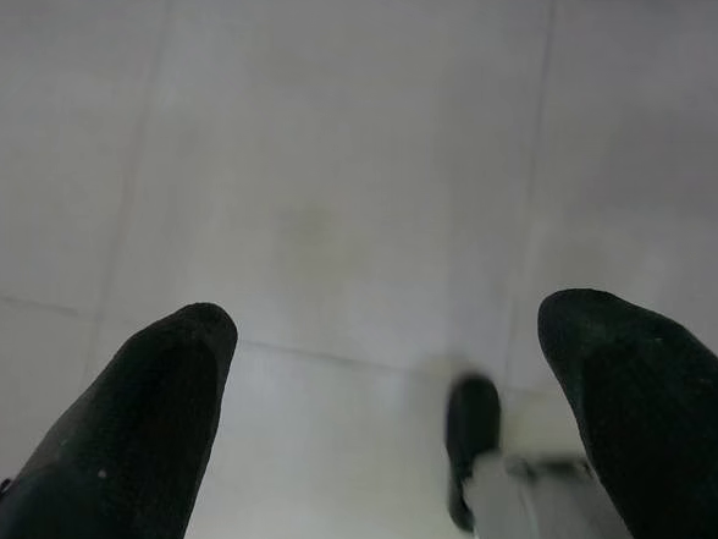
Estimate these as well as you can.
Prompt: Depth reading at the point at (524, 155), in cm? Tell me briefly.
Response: Measured from the camera, the point at (524, 155) is 64 centimetres away.

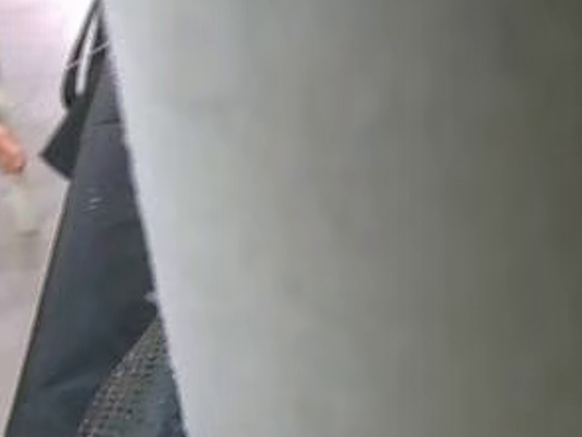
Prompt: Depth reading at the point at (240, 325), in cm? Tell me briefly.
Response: Measured from the camera, the point at (240, 325) is 6 centimetres away.

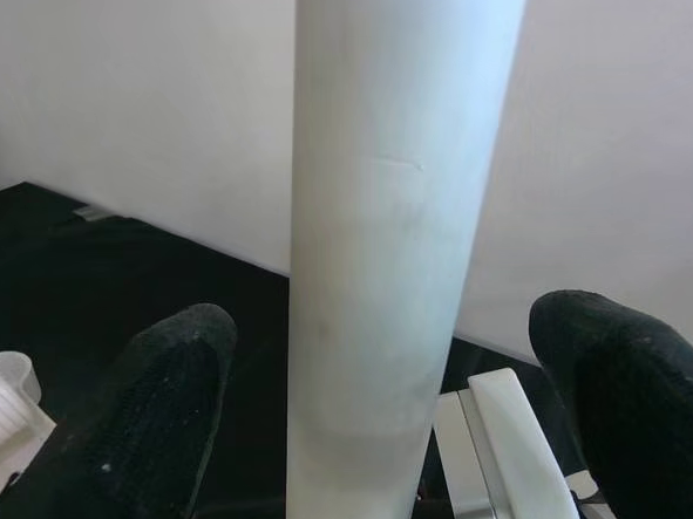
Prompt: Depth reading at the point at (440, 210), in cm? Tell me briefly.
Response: Measured from the camera, the point at (440, 210) is 7 centimetres away.

